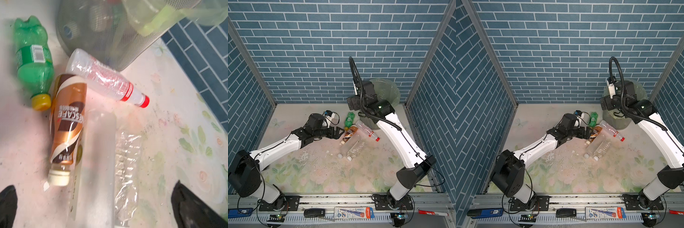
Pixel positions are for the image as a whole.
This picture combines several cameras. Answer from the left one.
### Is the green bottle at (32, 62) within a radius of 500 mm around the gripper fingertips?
yes

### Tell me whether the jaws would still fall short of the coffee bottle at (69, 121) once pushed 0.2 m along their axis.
no

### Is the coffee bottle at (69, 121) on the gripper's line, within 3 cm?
no

